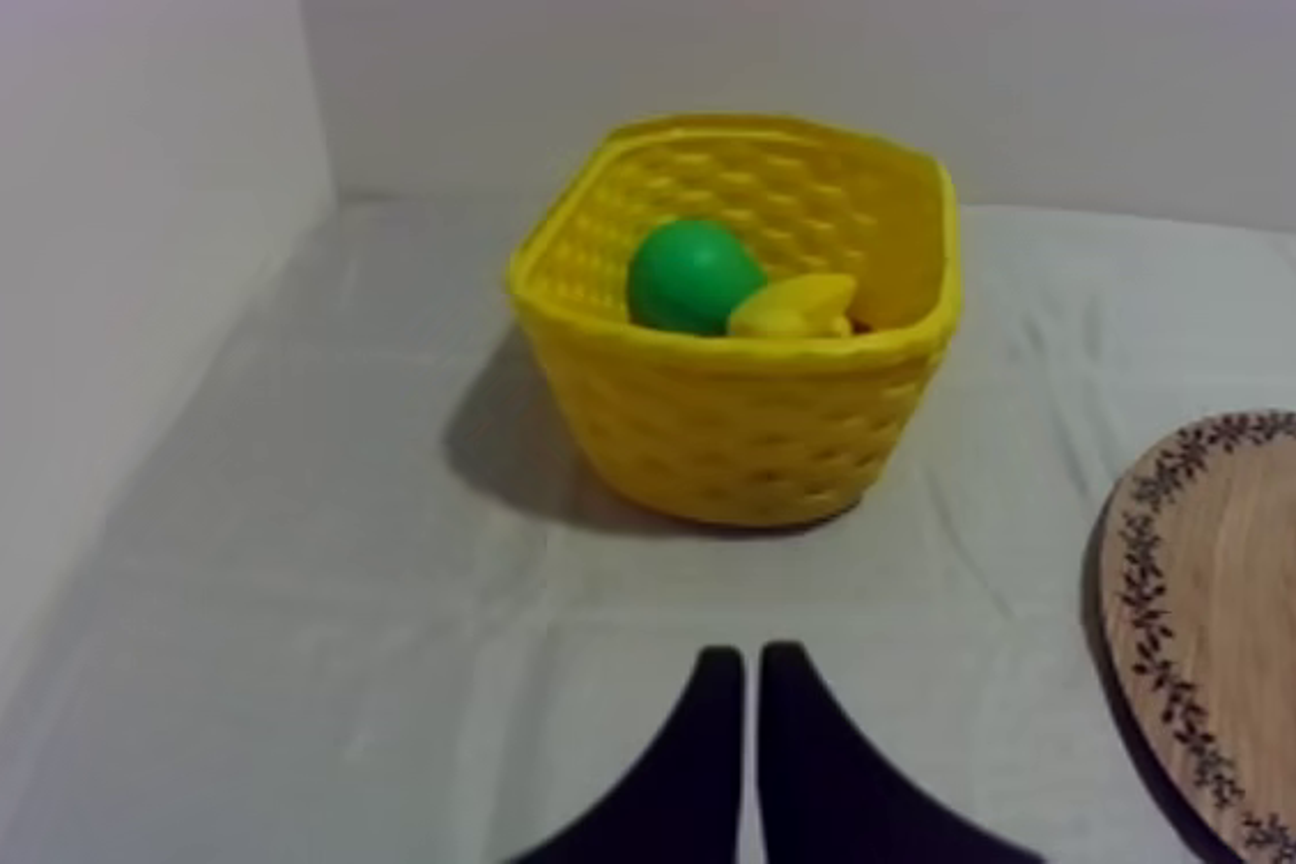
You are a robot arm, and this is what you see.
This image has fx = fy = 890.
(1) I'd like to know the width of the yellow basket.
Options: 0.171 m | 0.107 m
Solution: 0.171 m
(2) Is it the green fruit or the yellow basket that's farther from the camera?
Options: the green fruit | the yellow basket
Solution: the green fruit
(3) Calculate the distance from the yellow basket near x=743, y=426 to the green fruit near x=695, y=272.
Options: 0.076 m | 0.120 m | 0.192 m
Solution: 0.120 m
